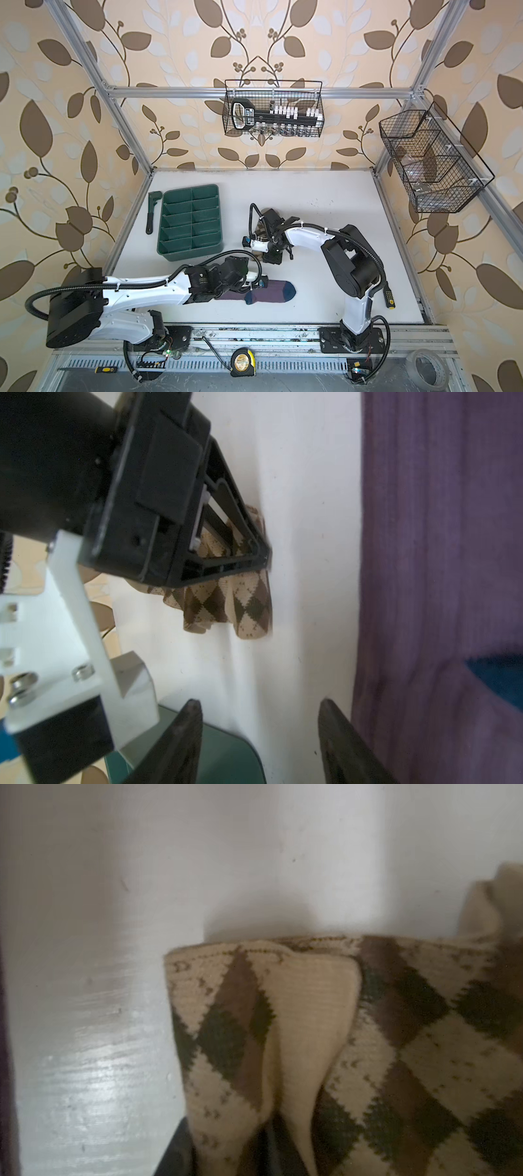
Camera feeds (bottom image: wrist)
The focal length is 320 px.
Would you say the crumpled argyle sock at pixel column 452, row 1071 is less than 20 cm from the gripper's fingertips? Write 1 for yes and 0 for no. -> 1
